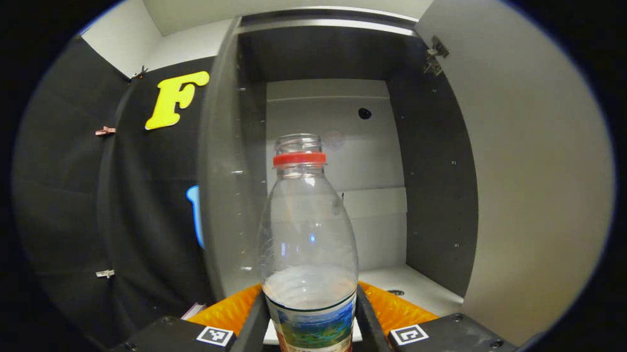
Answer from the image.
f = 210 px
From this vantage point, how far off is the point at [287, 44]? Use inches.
13.1 inches, roughly.

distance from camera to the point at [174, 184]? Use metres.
The point at [174, 184] sits about 0.608 metres away.

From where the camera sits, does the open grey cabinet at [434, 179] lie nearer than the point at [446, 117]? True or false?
false

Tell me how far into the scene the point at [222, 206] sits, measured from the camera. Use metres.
About 0.221 metres.

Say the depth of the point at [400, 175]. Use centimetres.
Around 48.5 centimetres.

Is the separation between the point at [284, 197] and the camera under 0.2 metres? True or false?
true

